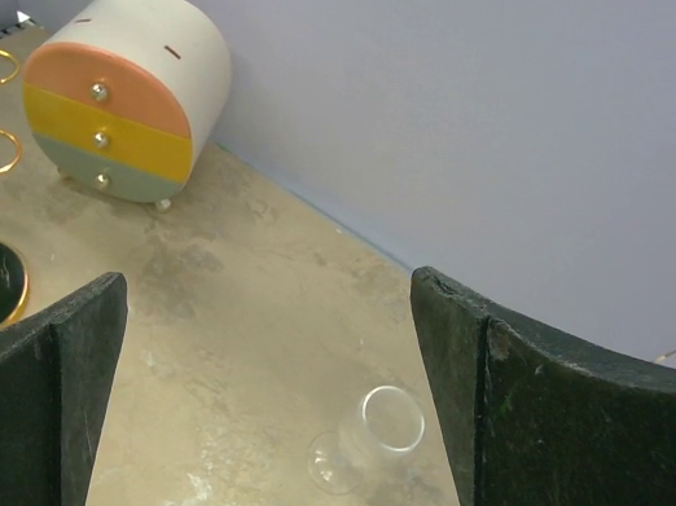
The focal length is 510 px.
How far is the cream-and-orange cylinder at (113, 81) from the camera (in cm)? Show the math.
Real size ≈ 22.2 cm
Edge pixels: (40, 46), (211, 129)
Apparent size = √((211 − 40)² + (129 − 46)²) = 190 px
Distance = focal length × real size ÷ apparent size = 510 × 22.2 ÷ 190 = 59.6 cm
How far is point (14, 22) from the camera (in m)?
0.991
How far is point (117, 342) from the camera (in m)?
0.141
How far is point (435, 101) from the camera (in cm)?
62.5
